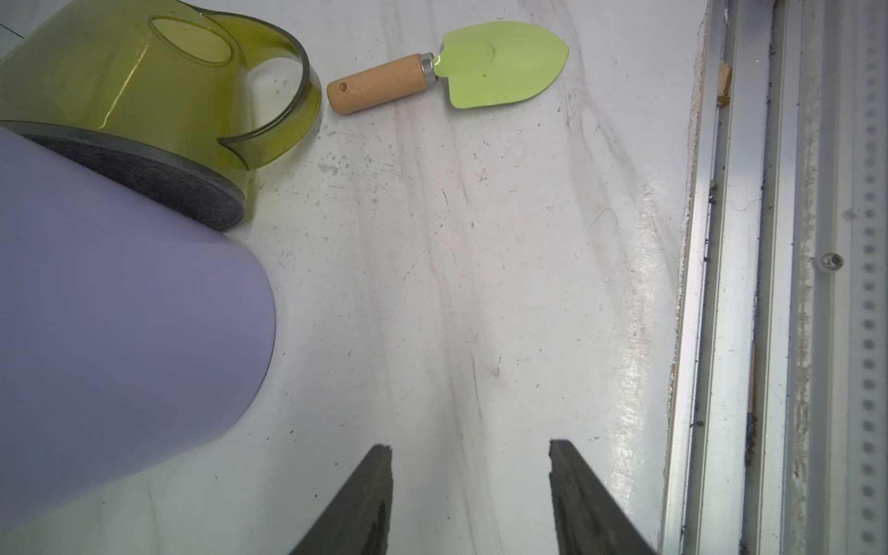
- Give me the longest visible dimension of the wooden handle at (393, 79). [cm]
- 7.6 cm.
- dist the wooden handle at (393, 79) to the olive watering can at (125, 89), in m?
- 0.157 m.
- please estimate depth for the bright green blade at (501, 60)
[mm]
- 233 mm.
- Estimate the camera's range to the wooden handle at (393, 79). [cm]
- 23.2 cm.
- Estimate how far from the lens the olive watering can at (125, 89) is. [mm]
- 178 mm.
